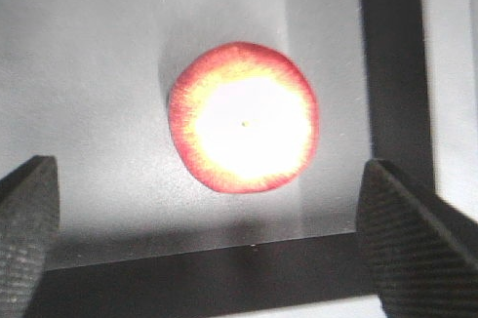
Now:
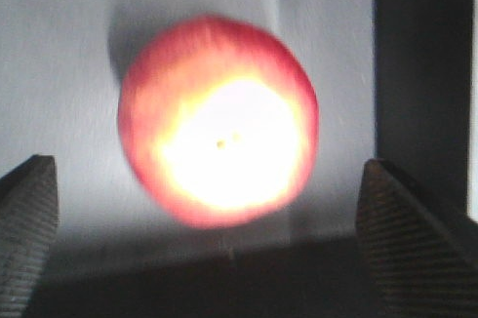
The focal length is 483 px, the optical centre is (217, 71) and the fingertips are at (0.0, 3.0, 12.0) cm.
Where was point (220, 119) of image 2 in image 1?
[244, 106]
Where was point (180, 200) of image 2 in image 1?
[214, 170]
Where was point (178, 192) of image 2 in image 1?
[212, 163]
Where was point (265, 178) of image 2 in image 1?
[279, 155]
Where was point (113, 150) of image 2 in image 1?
[160, 150]
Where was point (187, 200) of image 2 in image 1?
[219, 170]
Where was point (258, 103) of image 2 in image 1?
[271, 96]
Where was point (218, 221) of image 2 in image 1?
[242, 190]
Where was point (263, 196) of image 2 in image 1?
[278, 169]
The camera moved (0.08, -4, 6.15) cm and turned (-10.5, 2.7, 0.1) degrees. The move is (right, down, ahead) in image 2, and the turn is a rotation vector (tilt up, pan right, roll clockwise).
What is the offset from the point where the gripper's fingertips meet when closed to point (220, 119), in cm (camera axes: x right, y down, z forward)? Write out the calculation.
Same point in image 1: (244, 106)
Lens distortion: small
Corrected for the turn = (244, 106) rotated by (10.5, -2.7, -0.1) degrees = (221, 17)
Parallax in y = 17 - 119 = -102 px
Pixels from centre = 17 - 71 = -54 px
Depth = (focal length × move down - pixels from centre × move ahead) / parallax = (483 × (-4) - (-54) × 6.15) / (-102) = (-1932 - (-332.1)) / (-102) = -1599.9 / (-102) = 15.7 cm
Right of the camera = (x - centre x) × depth / focal length = (220 - 217) × 15.7 / 483 = 0.1 cm
Down from the camera = (y - centre y) × depth / focal length = (119 - 71) × 15.7 / 483 = 1.6 cm
From the fingertips = (right, down, depth) - fingertips = (0.1, 1.6, 15.7) - (0.0, 3.0, 12.0) = (0.1, -1.4, 3.7) cm
Is that point where the fingertips would close? no
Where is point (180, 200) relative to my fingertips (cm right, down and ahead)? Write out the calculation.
Same point in image 1: (214, 170)
Lens distortion: small
Corrected for the turn = (214, 170) rotated by (10.5, -2.7, -0.1) degrees = (192, 80)
Parallax in y = 80 - 200 = -120 px
Pixels from centre = 80 - 71 = 9 px
Depth = (focal length × move down - pixels from centre × move ahead) / parallax = (483 × (-4) - 9 × 6.15) / (-120) = (-1932 - 55.35) / (-120) = -1987.35 / (-120) = 16.6 cm
Right of the camera = (x - centre x) × depth / focal length = (180 - 217) × 16.6 / 483 = -1.3 cm
Down from the camera = (y - centre y) × depth / focal length = (200 - 71) × 16.6 / 483 = 4.4 cm
From the fingertips = (right, down, depth) - fingertips = (-1.3, 4.4, 16.6) - (0.0, 3.0, 12.0) = (-1.3, 1.4, 4.6) cm
Is that point where the fingertips would close? no
